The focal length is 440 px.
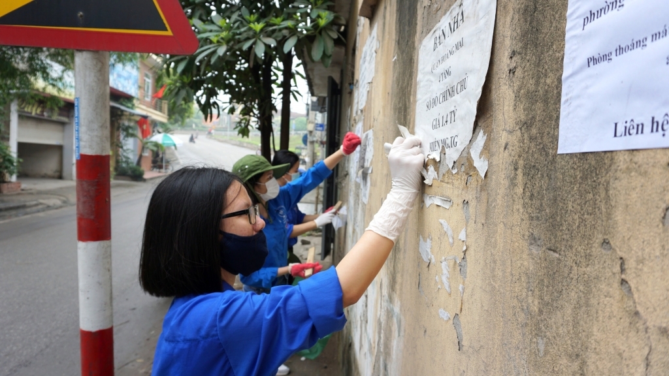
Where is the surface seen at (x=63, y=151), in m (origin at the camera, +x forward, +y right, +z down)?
(16.50, -10.30, -1.40)

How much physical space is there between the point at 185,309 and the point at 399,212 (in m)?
0.70

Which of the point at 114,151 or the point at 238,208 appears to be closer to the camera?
the point at 238,208

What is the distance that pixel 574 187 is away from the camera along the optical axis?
23.7 inches

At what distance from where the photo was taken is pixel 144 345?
3881 millimetres

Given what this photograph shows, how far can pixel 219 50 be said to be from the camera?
3.76 m

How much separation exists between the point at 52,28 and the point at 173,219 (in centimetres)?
117

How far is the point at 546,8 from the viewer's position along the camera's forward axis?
0.69m

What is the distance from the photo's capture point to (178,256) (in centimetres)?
136

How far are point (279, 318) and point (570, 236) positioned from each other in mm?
781

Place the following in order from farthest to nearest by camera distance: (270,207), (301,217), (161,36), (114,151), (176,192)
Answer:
(114,151), (301,217), (270,207), (161,36), (176,192)

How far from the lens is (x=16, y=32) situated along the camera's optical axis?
1.89 meters

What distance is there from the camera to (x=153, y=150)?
25953mm

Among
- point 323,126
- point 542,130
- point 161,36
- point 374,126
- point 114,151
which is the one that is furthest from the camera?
point 114,151

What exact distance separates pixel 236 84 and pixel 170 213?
4435 mm

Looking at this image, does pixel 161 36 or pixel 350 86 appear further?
pixel 350 86

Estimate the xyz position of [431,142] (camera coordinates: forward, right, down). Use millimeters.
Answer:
(1263, 282, -132)

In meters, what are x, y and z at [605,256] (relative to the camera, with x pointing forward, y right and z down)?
(0.55, 0.34, 0.09)

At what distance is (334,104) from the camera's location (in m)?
5.82

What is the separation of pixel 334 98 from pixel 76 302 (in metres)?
3.86

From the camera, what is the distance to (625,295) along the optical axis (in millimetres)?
517

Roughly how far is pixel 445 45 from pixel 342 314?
77 centimetres

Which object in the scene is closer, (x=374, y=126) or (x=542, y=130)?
(x=542, y=130)
